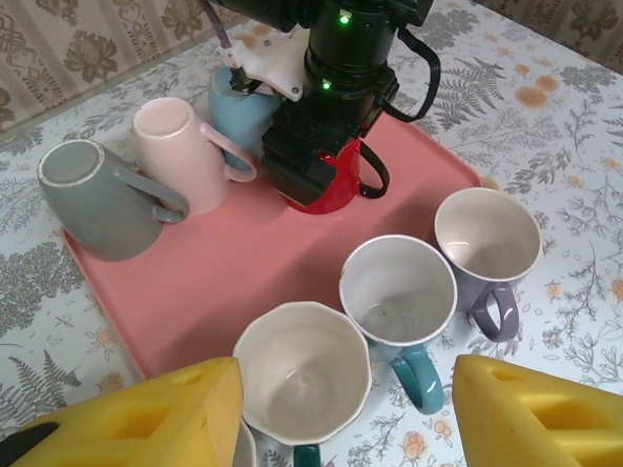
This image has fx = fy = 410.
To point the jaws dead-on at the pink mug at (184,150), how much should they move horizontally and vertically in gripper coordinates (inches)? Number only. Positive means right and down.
[-5.6, 1.1]

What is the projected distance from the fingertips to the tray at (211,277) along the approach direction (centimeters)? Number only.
26.0

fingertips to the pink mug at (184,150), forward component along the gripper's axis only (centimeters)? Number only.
28.6

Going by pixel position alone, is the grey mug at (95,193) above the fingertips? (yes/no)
yes

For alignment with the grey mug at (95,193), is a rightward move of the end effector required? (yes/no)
no

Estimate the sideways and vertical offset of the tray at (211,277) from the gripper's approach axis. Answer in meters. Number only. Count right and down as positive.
[-0.125, 0.144]

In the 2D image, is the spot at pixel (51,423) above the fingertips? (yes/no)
no

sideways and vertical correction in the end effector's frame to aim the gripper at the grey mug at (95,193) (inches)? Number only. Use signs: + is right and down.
[-8.0, 2.0]

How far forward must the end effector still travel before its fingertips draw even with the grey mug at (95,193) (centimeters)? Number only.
24.0

